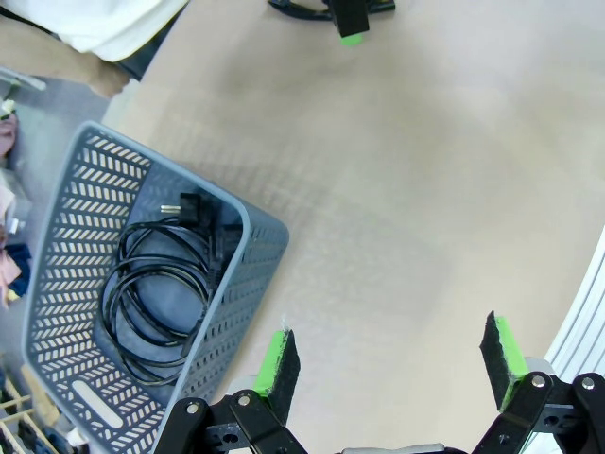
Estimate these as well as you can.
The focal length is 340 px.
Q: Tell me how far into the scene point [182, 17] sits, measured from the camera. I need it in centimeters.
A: 40.1
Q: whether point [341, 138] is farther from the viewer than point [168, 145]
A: no
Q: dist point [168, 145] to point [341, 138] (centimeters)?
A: 21.4
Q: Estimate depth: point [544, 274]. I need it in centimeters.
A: 28.4
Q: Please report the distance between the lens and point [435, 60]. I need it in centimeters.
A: 31.6
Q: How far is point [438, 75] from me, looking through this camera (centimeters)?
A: 31.6
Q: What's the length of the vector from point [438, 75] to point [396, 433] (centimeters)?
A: 38.5
